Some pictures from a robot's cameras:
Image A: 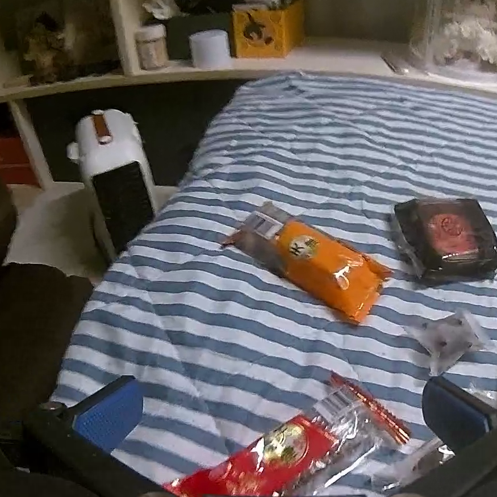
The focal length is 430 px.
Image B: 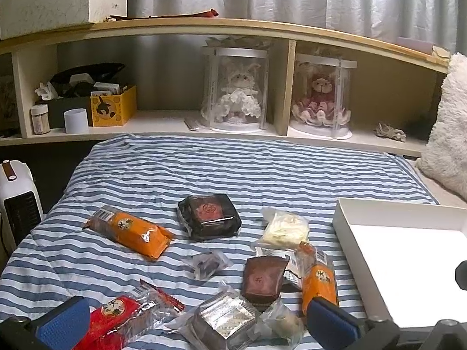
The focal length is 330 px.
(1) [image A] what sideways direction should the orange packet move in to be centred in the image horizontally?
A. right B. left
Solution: B. left
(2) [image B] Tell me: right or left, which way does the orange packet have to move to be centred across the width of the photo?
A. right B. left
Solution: A. right
